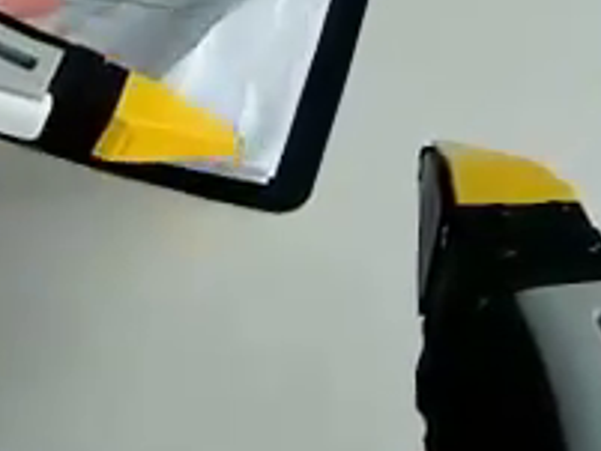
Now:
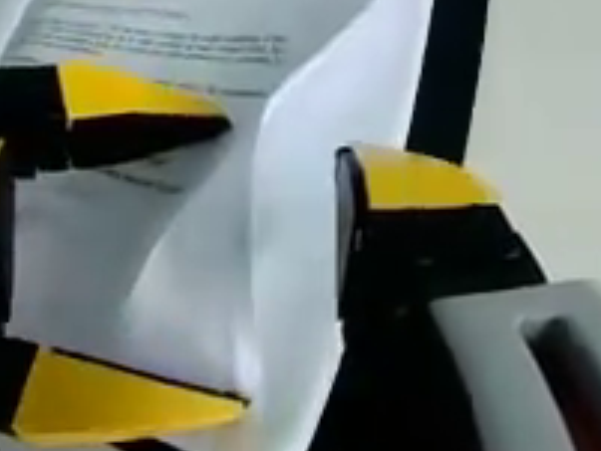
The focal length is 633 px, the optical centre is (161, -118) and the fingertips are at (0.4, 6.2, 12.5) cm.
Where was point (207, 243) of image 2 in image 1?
[222, 43]
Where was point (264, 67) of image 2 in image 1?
out of view
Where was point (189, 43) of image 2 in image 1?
out of view
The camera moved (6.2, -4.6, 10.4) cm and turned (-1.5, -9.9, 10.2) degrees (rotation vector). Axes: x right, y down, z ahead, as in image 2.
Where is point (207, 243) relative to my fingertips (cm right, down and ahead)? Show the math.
In image 1: (222, 43)
Lens distortion: too large to triangulate
Estimated depth ~ 14.1 cm
Right of the camera ~ 1.2 cm
Down from the camera ~ 9.2 cm
Offset = (right, down, depth) - fingertips = (1.2, 9.2, 14.1) - (0.4, 6.2, 12.5) = (0.8, 3.0, 1.6) cm
Between the fingers? no
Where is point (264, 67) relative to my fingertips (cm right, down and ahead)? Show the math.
In image 1: out of view, so can't triangulate
Estimated depth ~ 17.8 cm
Right of the camera ~ 3.0 cm
Down from the camera ~ 5.4 cm
Offset = (right, down, depth) - fingertips = (3.0, 5.4, 17.8) - (0.4, 6.2, 12.5) = (2.6, -0.8, 5.3) cm
Between the fingers? no
